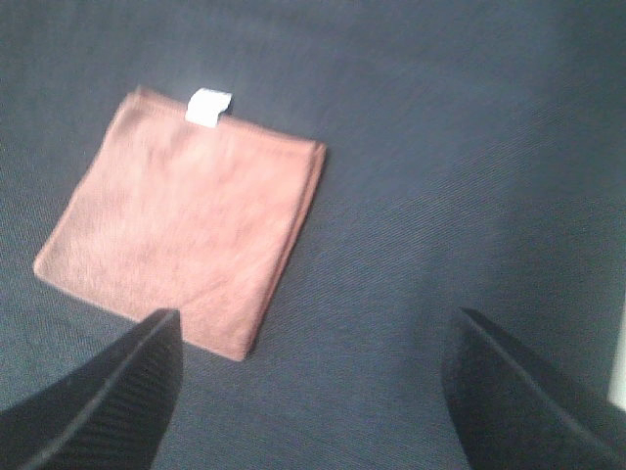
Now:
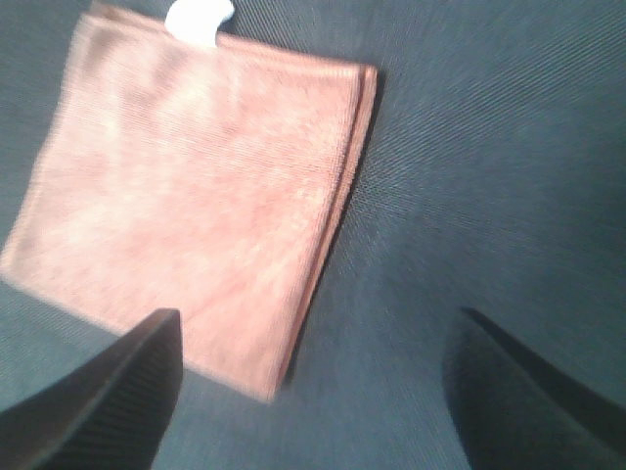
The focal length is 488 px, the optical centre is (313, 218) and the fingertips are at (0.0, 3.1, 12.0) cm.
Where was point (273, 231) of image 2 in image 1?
[250, 245]
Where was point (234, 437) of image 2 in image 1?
[209, 391]
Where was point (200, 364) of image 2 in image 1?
[190, 335]
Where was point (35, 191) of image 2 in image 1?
[69, 212]
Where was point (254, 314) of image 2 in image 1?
[233, 300]
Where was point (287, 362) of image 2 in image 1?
[255, 332]
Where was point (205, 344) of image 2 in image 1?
[196, 321]
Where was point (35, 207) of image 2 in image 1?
[66, 223]
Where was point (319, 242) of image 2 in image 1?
[281, 253]
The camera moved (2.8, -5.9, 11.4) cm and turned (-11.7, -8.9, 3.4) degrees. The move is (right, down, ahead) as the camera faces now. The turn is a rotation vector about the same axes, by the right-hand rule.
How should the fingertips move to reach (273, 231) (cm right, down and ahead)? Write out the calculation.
Match in image 1: (250, 245)
Lens distortion: small
Corrected for the turn = (250, 245) rotated by (11.7, 8.9, -3.4) degrees = (325, 146)
Shift in y = 146 - 231 = -85 px
Pixels from centre = 146 - 218 = -72 px
Depth = (focal length * move down - pixels from centre * move ahead) / shift = (488 * (-5.9) - (-72) * 11.4) / (-85) = (-2879.2 - (-820.8)) / (-85) = -2058.4 / (-85) = 24.2 cm
Right of the camera = (x - centre x) * depth / focal length = (273 - 313) * 24.2 / 488 = -2.0 cm
Down from the camera = (y - centre y) * depth / focal length = (231 - 218) * 24.2 / 488 = 0.6 cm
Offset = (right, down, depth) - fingertips = (-2.0, 0.6, 24.2) - (0.0, 3.1, 12.0) = (-2.0, -2.5, 12.2) cm
Between the fingers? no
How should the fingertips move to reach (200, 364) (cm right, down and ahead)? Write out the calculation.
Match in image 1: (190, 335)
Lens distortion: small
Corrected for the turn = (190, 335) rotated by (11.7, 8.9, -3.4) degrees = (274, 236)
Shift in y = 236 - 364 = -128 px
Pixels from centre = 236 - 218 = 18 px
Depth = (focal length * move down - pixels from centre * move ahead) / shift = (488 * (-5.9) - 18 * 11.4) / (-128) = (-2879.2 - 205.2) / (-128) = -3084.4 / (-128) = 24.1 cm
Right of the camera = (x - centre x) * depth / focal length = (200 - 313) * 24.1 / 488 = -5.6 cm
Down from the camera = (y - centre y) * depth / focal length = (364 - 218) * 24.1 / 488 = 7.2 cm
Offset = (right, down, depth) - fingertips = (-5.6, 7.2, 24.1) - (0.0, 3.1, 12.0) = (-5.6, 4.1, 12.1) cm
Between the fingers? no
